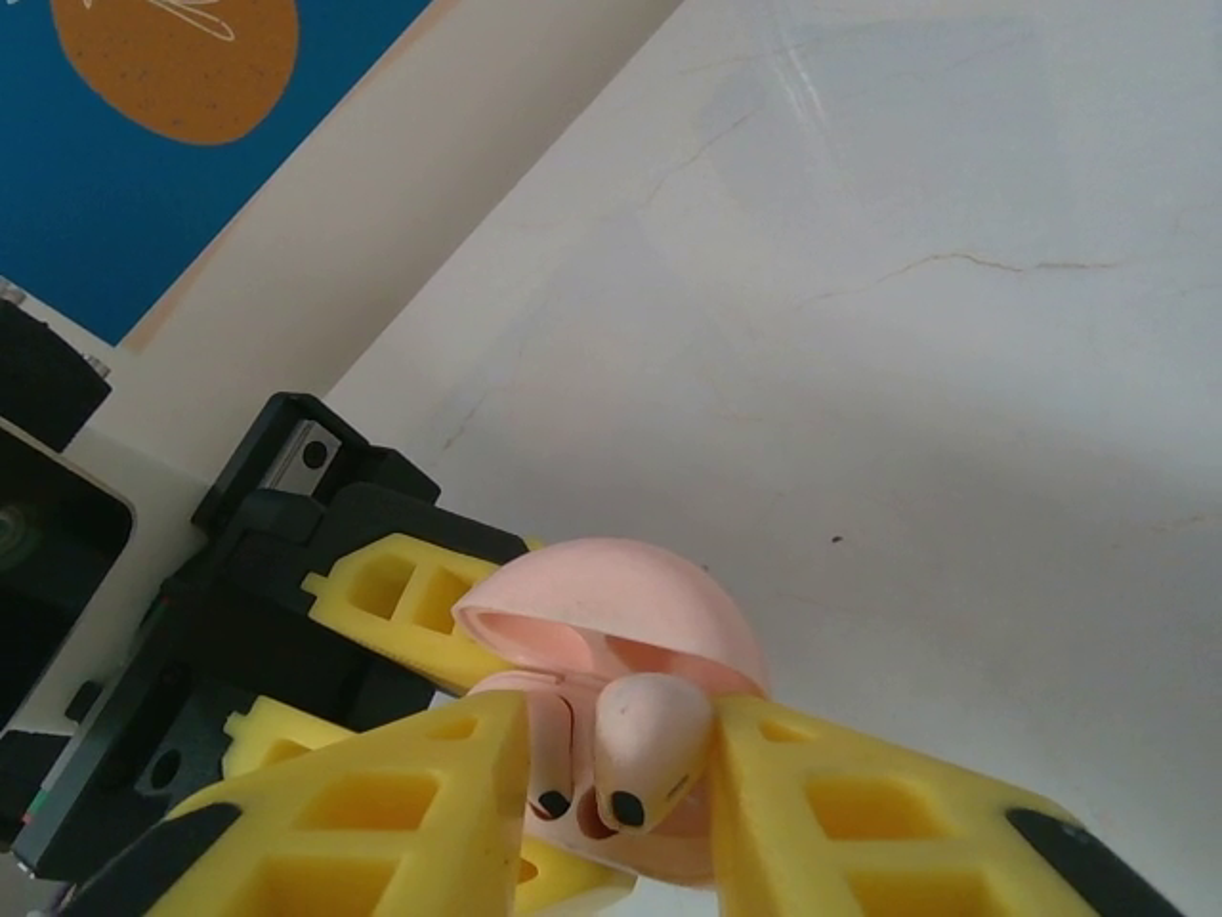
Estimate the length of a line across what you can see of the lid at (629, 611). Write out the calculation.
Real size ≈ 3.9 cm
Edges: (471, 590), (749, 627)
Apparent size = √((749 - 471)² + (627 - 590)²) = 280 px
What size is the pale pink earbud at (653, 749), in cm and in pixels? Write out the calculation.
Real size ≈ 1.6 cm
Edges: (653, 673), (653, 826)
Apparent size = 826 - 673 = 153 px
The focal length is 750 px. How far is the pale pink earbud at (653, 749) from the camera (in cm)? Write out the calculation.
Distance = focal length × real size / apparent size = 750 × 1.6 / 153 = 7.8 cm
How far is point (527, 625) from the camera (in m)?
0.10
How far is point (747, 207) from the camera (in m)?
0.42
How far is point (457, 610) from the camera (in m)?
0.11
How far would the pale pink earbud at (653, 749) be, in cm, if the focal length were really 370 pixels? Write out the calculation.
Distance = focal length × real size / apparent size = 370 × 1.6 / 153 = 3.9 cm
